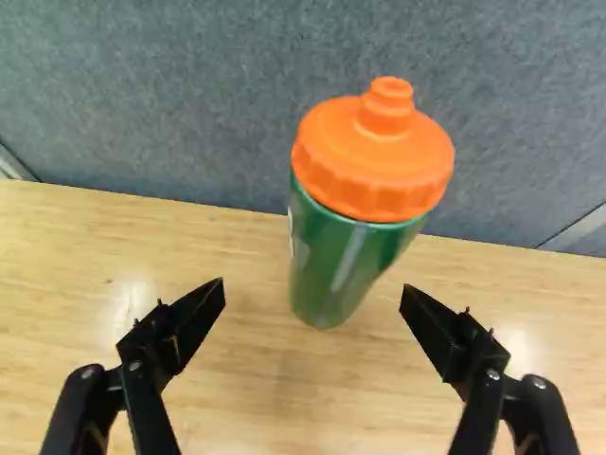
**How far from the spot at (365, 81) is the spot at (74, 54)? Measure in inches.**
approximately 10.8 in

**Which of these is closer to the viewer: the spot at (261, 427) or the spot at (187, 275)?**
the spot at (261, 427)

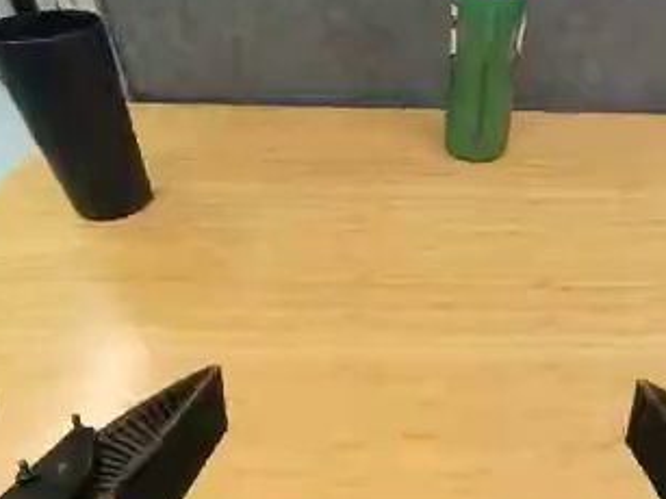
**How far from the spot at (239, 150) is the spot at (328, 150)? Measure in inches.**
approximately 4.0 in

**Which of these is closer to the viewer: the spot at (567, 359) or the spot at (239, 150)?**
the spot at (567, 359)

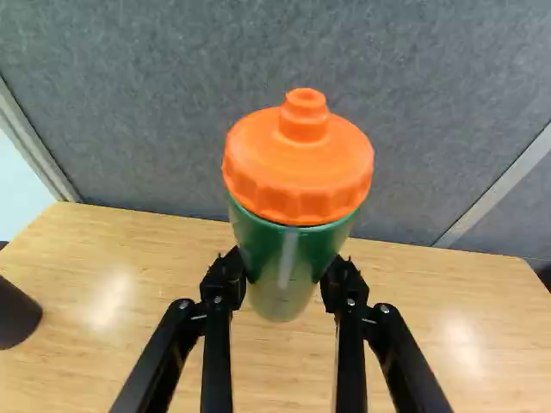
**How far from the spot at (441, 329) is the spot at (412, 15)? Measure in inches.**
approximately 17.1 in

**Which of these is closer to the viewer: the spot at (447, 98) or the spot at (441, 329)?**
the spot at (447, 98)

